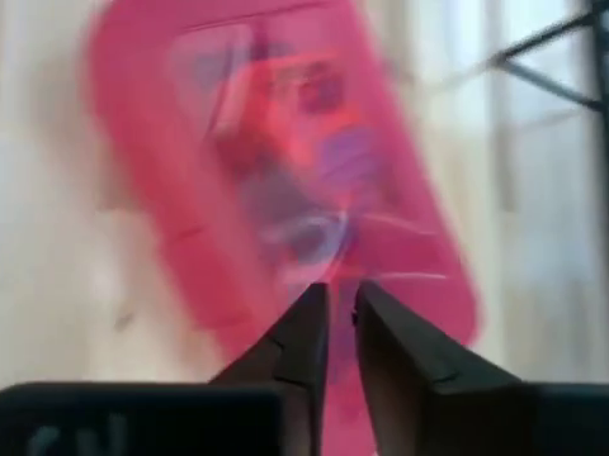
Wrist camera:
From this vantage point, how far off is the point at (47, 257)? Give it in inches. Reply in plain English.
The point at (47, 257) lies at roughly 6.8 inches from the camera.
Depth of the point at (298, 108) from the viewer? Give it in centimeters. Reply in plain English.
The point at (298, 108) has a depth from the camera of 19.7 centimeters.
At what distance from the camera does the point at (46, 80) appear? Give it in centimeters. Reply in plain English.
The depth of the point at (46, 80) is 18.5 centimeters.
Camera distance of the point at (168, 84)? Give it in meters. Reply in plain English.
From where the picture was taken, the point at (168, 84) is about 0.167 meters away.
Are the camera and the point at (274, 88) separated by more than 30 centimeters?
nope
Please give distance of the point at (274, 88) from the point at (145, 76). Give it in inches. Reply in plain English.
The point at (145, 76) lies at a distance from the point at (274, 88) of about 2.3 inches.
